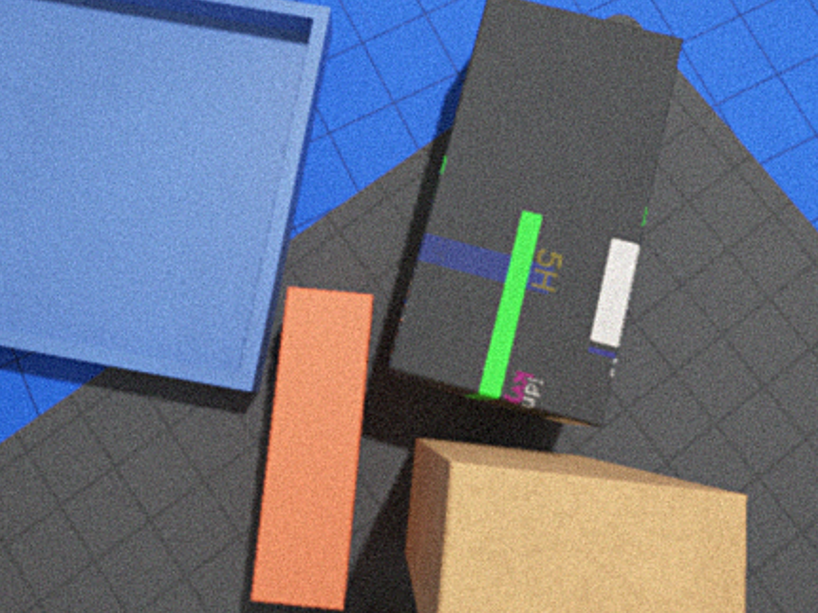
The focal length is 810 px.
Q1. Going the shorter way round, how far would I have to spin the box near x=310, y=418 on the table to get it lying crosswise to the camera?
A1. Roughly 85°.

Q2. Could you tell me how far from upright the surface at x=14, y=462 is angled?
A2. Roughly 90°.

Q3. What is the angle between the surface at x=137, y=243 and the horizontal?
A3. Roughly 0°.

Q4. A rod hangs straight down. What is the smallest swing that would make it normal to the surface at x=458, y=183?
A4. Roughly 0°.

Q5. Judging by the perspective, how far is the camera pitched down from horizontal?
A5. Roughly 83°.

